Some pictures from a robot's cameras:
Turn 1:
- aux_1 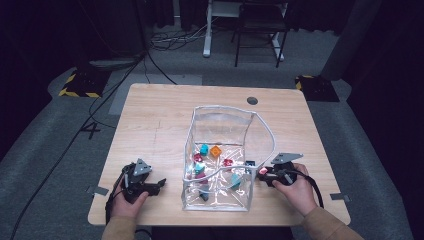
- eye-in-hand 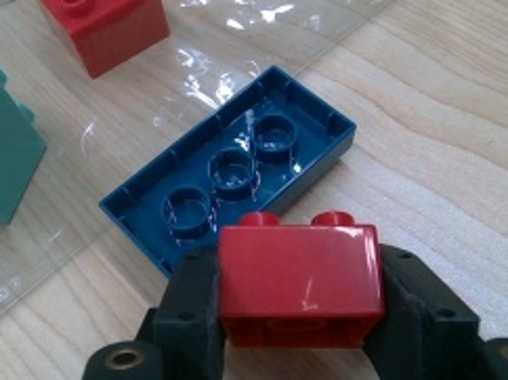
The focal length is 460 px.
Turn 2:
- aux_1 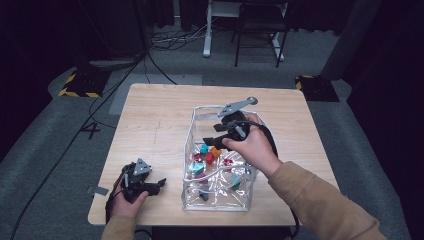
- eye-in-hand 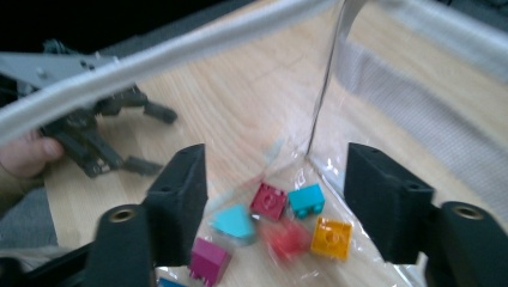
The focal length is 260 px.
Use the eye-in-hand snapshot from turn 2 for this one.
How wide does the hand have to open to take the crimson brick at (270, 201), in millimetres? ~32 mm.
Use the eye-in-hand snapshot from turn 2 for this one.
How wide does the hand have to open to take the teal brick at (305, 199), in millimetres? ~33 mm.
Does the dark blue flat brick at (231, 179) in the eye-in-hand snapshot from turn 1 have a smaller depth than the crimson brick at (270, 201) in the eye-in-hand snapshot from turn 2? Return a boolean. True
